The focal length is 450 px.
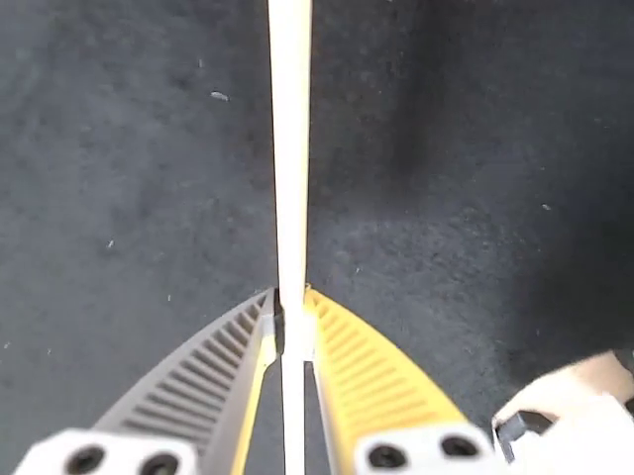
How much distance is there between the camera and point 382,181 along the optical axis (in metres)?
0.147

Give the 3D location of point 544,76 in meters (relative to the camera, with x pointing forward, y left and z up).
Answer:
(0.129, -0.068, 0.044)

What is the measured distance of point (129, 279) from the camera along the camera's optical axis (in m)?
0.177

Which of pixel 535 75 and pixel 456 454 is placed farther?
pixel 535 75

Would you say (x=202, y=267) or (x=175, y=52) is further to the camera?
(x=202, y=267)

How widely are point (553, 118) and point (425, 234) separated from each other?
0.050 m

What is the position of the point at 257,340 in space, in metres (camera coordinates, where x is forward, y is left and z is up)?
(0.108, 0.012, -0.026)

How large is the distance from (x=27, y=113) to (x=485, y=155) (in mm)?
156

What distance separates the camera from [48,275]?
183mm

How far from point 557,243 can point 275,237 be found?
9.3 centimetres

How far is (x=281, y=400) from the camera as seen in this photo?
18.6 centimetres

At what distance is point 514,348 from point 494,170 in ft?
0.215

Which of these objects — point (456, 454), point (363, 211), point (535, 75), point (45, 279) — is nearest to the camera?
point (456, 454)

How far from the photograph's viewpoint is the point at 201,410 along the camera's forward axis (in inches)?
3.32

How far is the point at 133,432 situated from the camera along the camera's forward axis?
0.077 m

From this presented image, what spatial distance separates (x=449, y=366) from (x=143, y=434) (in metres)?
0.122

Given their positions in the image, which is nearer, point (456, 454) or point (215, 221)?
point (456, 454)

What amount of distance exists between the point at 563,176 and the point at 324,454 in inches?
5.60

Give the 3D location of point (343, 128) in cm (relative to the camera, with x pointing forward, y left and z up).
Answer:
(14.3, -1.2, 3.3)

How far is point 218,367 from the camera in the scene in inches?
3.78

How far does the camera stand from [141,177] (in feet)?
0.527

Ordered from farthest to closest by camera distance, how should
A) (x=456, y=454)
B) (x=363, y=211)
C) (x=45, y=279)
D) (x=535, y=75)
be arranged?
(x=45, y=279) → (x=363, y=211) → (x=535, y=75) → (x=456, y=454)

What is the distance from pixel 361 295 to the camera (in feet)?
0.535
